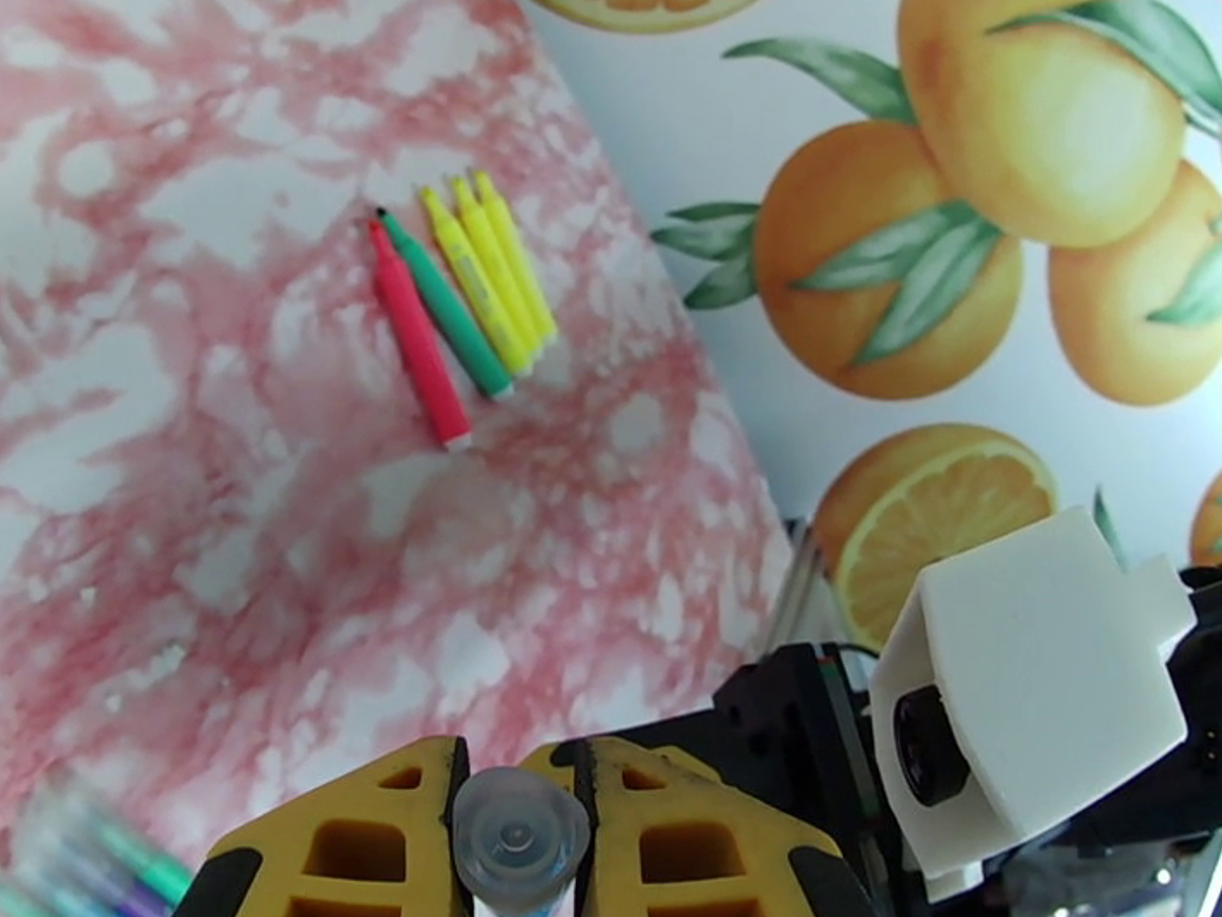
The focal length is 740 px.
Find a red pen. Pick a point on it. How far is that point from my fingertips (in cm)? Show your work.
Where the fingertips would meet: pixel (542, 769), depth: about 9.0 cm
Red pen: pixel (426, 371), depth: about 35.6 cm
Forward = object depth - fingertip depth = 35.6 - 9.0 = 26.6 cm
Right of the fingertips: about -5.0 cm
Down from the fingertips: about -6.8 cm
Straight-line distance = sqrt(forward^2 + right^2 + down^2) = sqrt(26.6^2 + (-5.0)^2 + (-6.8)^2) = 27.9 cm
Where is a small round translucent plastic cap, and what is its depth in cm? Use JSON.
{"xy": [523, 833], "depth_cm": 6.4}
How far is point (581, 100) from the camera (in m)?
0.689
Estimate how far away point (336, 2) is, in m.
0.404
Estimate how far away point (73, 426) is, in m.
0.220
